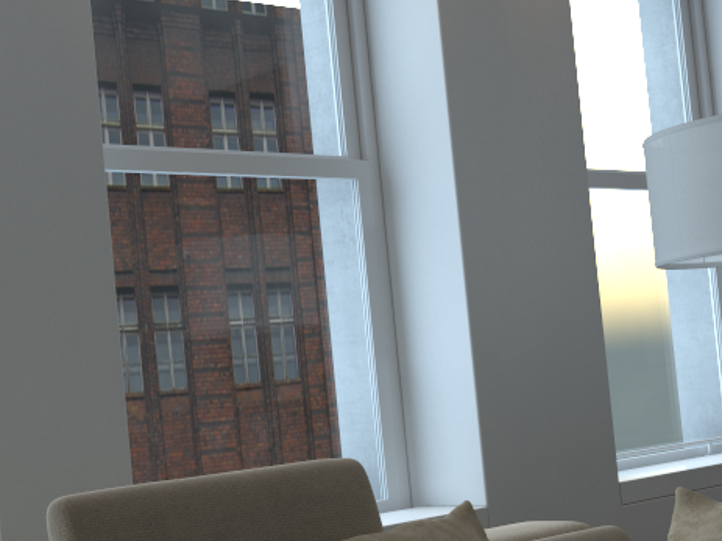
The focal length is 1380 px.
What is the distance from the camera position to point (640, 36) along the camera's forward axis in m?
5.98

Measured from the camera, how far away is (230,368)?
4178 mm

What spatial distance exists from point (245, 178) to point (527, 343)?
1.10 meters

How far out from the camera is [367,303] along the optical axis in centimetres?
462

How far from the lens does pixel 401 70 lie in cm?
465

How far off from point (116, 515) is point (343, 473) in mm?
605

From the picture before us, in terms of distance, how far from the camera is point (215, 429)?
13.5ft

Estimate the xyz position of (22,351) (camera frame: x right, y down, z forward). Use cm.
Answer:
(-82, 20, 331)

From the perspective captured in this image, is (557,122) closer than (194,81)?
No

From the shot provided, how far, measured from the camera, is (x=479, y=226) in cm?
454

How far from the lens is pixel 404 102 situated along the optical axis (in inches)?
183

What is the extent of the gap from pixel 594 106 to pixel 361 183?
1.44 m

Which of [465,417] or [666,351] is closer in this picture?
[465,417]

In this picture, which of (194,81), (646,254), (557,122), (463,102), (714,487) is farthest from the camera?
(646,254)

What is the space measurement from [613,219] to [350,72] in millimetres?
1449

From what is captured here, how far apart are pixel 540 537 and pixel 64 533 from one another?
1.38m

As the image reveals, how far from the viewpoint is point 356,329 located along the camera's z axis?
15.0 ft

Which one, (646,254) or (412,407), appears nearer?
(412,407)

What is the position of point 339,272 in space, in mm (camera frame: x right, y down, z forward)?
(-73, 6, 4550)

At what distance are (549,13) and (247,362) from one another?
170cm

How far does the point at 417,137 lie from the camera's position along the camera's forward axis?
4609 millimetres

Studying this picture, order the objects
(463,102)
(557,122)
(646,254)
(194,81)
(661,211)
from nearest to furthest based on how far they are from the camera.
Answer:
(661,211) → (194,81) → (463,102) → (557,122) → (646,254)

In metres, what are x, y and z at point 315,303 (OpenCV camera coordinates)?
(-0.15, 0.11, 4.46)
